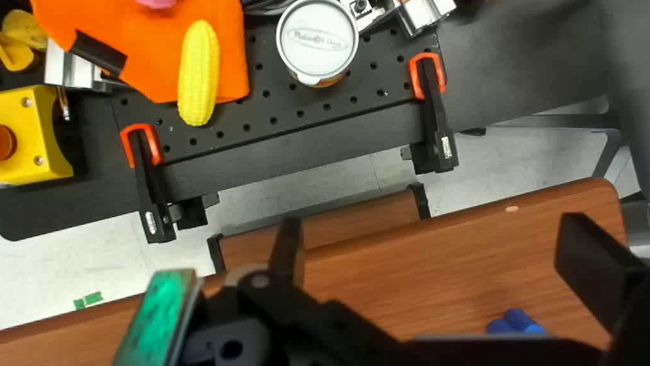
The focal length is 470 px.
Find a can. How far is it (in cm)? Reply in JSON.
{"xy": [317, 40], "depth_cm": 38.2}
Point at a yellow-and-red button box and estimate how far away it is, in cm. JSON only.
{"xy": [11, 137], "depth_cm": 39.4}
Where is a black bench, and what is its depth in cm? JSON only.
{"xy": [298, 157], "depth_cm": 44.5}
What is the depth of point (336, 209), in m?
1.087
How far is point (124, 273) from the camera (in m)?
1.088
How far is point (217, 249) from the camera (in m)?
1.104
